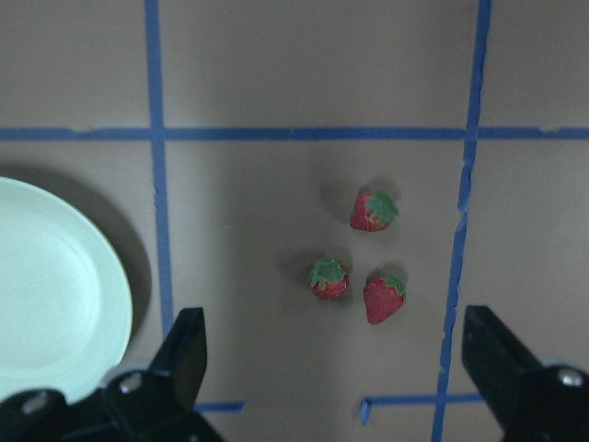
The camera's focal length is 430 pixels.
Tell me how far into the scene the spot at pixel (x=49, y=247) sits, measured from the camera. [cm] Tell me briefly.
=> The camera is separated from the spot at pixel (x=49, y=247) by 32.6cm.
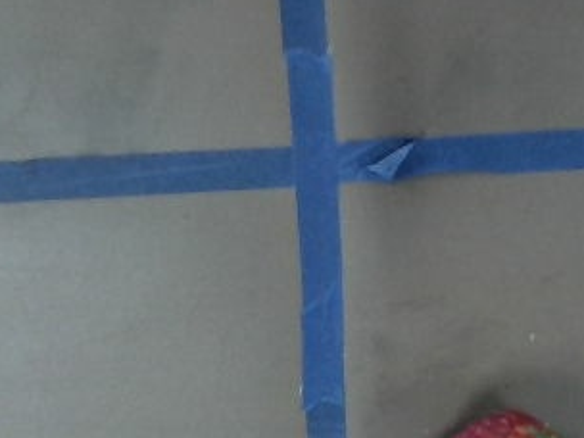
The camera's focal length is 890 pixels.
Tell me how far into the scene the spot at pixel (x=121, y=187) sits, measured from the camera. [cm] Tell me briefly.
=> The camera is separated from the spot at pixel (x=121, y=187) by 20.3cm.
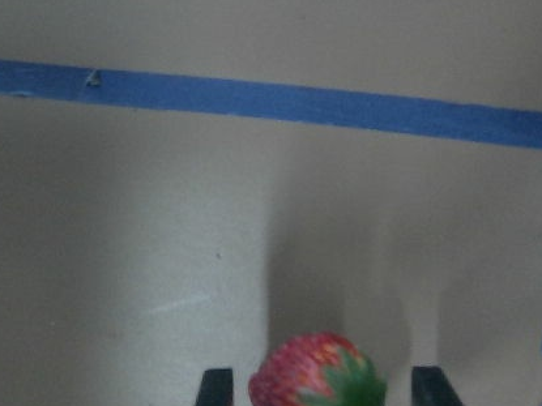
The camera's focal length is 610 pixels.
Tell me how far into the scene the spot at pixel (x=419, y=124) sits, measured from the camera. [cm] Tell me briefly.
=> The camera is separated from the spot at pixel (x=419, y=124) by 16.1cm.
